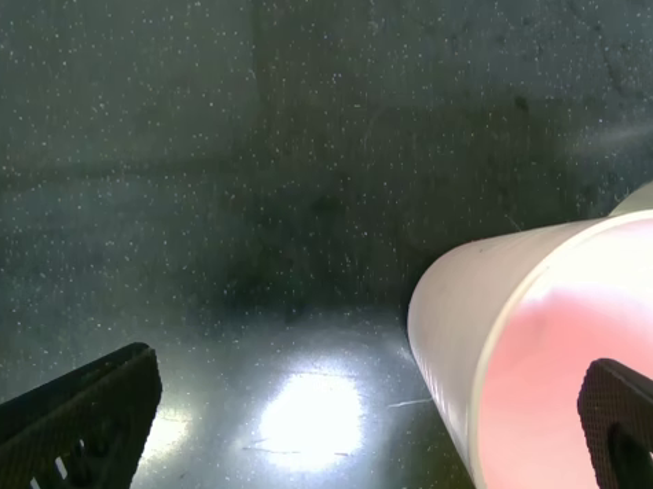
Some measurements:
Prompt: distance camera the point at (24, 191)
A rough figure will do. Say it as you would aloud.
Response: Fifteen centimetres

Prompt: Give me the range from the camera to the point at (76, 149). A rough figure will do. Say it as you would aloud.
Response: Fifteen centimetres

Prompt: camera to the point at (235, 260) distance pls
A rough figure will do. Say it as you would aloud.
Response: Sixteen centimetres

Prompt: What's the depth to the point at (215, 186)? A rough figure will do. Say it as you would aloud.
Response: Fifteen centimetres

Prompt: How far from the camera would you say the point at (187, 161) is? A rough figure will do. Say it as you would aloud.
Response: Fifteen centimetres

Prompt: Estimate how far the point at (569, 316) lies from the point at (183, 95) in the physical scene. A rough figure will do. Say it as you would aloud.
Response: Sixteen centimetres

